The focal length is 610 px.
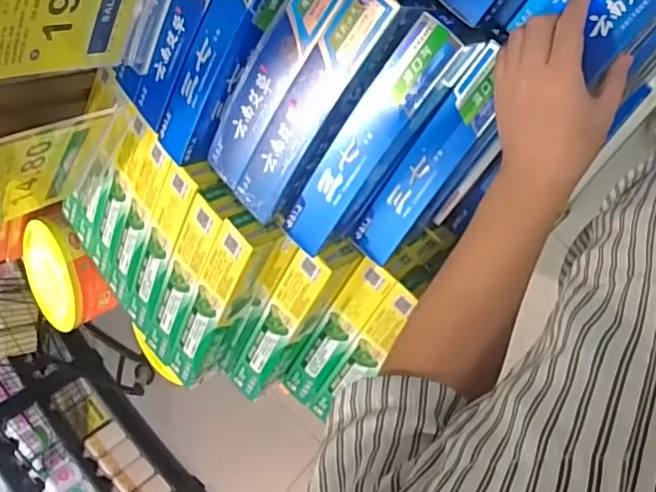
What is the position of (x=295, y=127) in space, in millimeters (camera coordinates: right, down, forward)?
(-28, -89, 473)

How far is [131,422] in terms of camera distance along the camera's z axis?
107.68 inches

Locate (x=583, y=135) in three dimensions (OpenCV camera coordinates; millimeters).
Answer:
(172, -76, 384)

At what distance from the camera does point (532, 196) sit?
0.397m

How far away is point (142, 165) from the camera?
575 mm

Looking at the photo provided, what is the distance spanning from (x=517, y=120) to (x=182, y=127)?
288 millimetres

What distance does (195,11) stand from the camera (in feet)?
1.562

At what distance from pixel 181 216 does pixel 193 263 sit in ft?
0.144

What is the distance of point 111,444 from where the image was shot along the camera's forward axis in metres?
2.842

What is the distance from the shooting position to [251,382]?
2.152 feet

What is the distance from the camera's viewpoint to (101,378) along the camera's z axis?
264.3cm

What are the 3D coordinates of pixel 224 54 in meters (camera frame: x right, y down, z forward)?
(-0.092, -0.146, 0.471)

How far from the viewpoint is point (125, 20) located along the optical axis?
49.5 centimetres

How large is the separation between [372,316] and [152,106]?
0.288m

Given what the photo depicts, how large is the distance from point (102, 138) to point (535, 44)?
439 millimetres

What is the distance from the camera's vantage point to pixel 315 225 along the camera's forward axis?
0.516m
